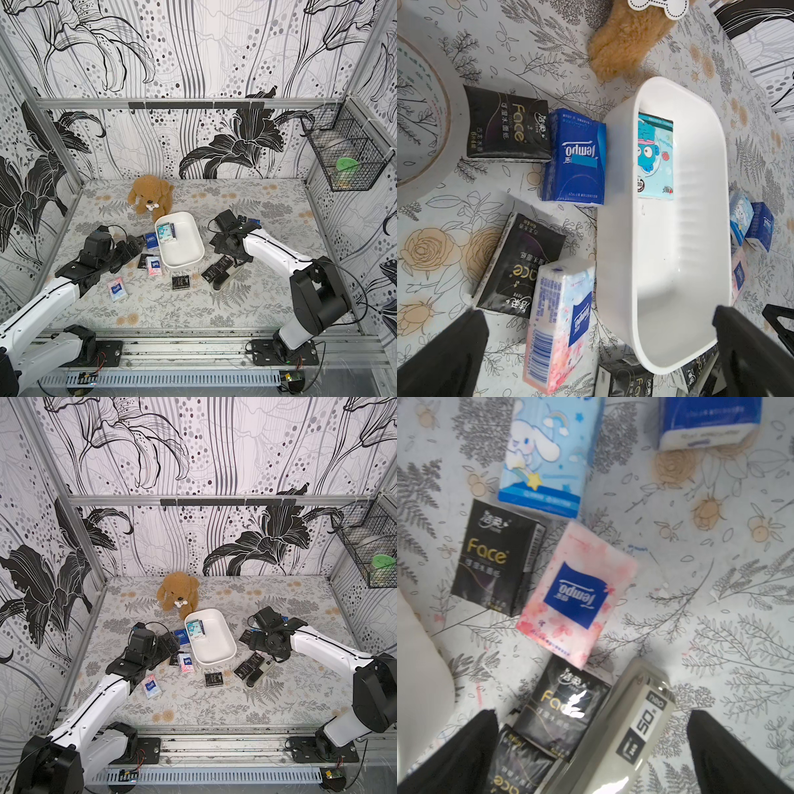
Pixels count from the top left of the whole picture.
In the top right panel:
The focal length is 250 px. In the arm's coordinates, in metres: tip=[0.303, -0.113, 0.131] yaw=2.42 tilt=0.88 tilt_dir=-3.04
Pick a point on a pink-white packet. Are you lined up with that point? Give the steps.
Pink-white packet: pixel (563, 322)
Where the gripper would land if lowered vertically: (503, 272)
Offset right in the picture ≈ 0.033 m
Offset up in the picture ≈ -0.031 m
Picture right, in the arm's axes = (cos(yaw), sin(yaw)) = (cos(2.42), sin(2.42)) = (-0.751, 0.661)
Picture up, in the arm's axes = (-sin(yaw), cos(yaw)) = (-0.661, -0.751)
Move = offset right × picture right + offset up × picture up = 0.033 × (-0.751, 0.661) + (-0.031) × (-0.661, -0.751) = (-0.004, 0.045) m
New position = tip + move = (0.303, -0.113) + (-0.004, 0.045) = (0.299, -0.068) m
Length of the move = √((-0.004)² + 0.045²) = 0.045 m
Lined up (within 0.02 m)? 0.045 ≥ 0.02, so no
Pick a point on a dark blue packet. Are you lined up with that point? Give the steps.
Dark blue packet: pixel (575, 156)
Where the gripper would land if lowered vertically: (503, 272)
Offset right in the picture ≈ 0.053 m
Offset up in the picture ≈ 0.083 m
Picture right, in the arm's axes = (cos(yaw), sin(yaw)) = (cos(2.42), sin(2.42)) = (-0.751, 0.661)
Picture up, in the arm's axes = (-sin(yaw), cos(yaw)) = (-0.661, -0.751)
Move = offset right × picture right + offset up × picture up = 0.053 × (-0.751, 0.661) + 0.083 × (-0.661, -0.751) = (-0.095, -0.027) m
New position = tip + move = (0.303, -0.113) + (-0.095, -0.027) = (0.208, -0.140) m
Length of the move = √((-0.095)² + (-0.027)²) = 0.099 m
Lined up (within 0.02 m)? 0.099 ≥ 0.02, so no
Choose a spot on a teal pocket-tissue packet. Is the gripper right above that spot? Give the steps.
Teal pocket-tissue packet: pixel (654, 160)
Where the gripper would land if lowered vertically: (503, 272)
Offset right in the picture ≈ 0.117 m
Offset up in the picture ≈ 0.083 m
Picture right, in the arm's axes = (cos(yaw), sin(yaw)) = (cos(2.42), sin(2.42)) = (-0.751, 0.661)
Picture up, in the arm's axes = (-sin(yaw), cos(yaw)) = (-0.661, -0.751)
Move = offset right × picture right + offset up × picture up = 0.117 × (-0.751, 0.661) + 0.083 × (-0.661, -0.751) = (-0.143, 0.015) m
New position = tip + move = (0.303, -0.113) + (-0.143, 0.015) = (0.160, -0.098) m
Length of the move = √((-0.143)² + 0.015²) = 0.144 m
Lined up (within 0.02 m)? 0.144 ≥ 0.02, so no
